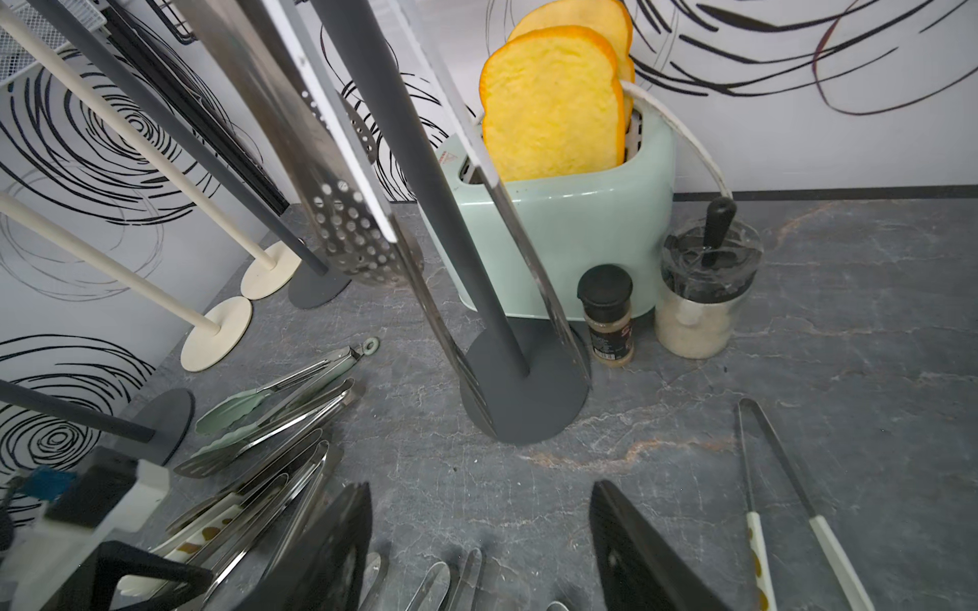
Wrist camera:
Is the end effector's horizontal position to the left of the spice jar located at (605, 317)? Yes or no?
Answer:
Yes.
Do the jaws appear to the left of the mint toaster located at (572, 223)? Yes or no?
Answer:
Yes.
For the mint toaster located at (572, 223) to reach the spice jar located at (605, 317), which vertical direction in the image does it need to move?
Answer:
Down.
